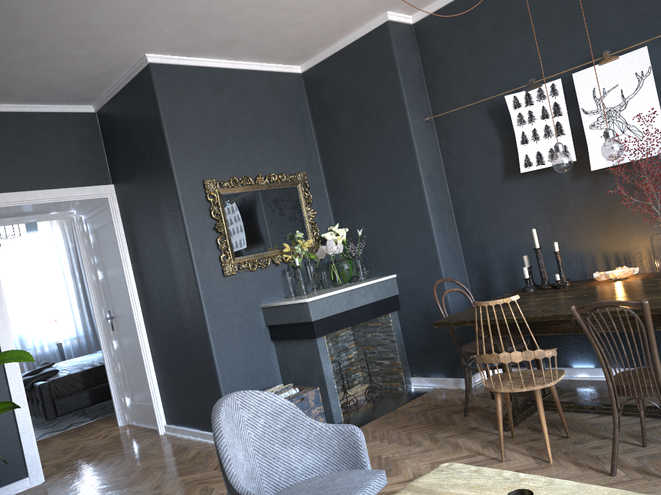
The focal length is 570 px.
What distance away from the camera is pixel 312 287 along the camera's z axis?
4.79 m

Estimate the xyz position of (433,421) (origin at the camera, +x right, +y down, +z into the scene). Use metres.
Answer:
(0.69, 1.12, 3.86)

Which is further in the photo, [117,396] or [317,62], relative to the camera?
[117,396]

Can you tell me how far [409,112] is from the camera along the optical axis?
4490 mm

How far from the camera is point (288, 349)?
4538 millimetres

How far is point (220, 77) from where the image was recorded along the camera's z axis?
4.69m

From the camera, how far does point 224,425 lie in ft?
6.66

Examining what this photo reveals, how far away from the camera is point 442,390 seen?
457cm

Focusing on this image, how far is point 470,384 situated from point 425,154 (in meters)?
1.82

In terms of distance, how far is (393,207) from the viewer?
15.6ft

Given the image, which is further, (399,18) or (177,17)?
(399,18)

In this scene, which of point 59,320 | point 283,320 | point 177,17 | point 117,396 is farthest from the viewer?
point 59,320

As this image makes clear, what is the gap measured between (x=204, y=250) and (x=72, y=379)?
3.15m

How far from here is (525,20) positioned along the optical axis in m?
3.99

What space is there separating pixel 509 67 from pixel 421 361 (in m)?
2.40

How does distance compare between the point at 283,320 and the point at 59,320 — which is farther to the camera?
the point at 59,320

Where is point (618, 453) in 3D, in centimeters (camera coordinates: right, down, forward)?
(130, 89, 258)

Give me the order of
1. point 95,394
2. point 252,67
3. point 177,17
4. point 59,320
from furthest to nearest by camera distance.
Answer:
point 59,320, point 95,394, point 252,67, point 177,17

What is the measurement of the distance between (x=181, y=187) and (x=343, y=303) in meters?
1.51

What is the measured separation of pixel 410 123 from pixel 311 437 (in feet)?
9.54

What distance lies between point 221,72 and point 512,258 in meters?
2.77

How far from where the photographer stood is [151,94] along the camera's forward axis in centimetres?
434

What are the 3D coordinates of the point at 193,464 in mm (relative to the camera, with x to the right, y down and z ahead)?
(-975, 1479, 4069)
